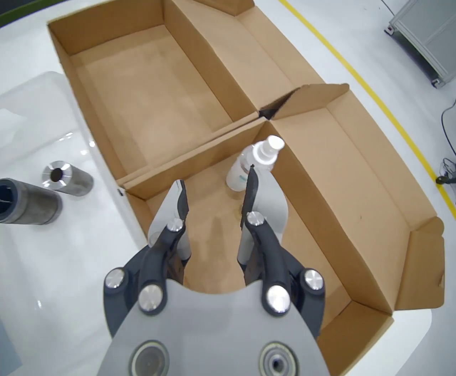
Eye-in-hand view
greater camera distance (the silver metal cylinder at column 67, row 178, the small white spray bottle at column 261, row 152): the silver metal cylinder
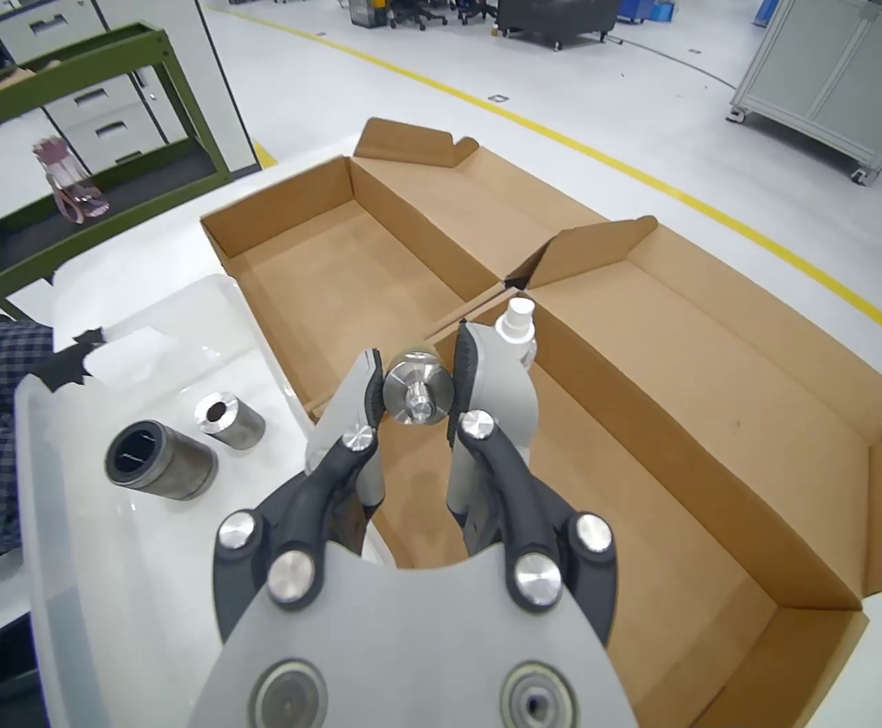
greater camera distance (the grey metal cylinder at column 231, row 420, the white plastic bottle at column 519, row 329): the grey metal cylinder
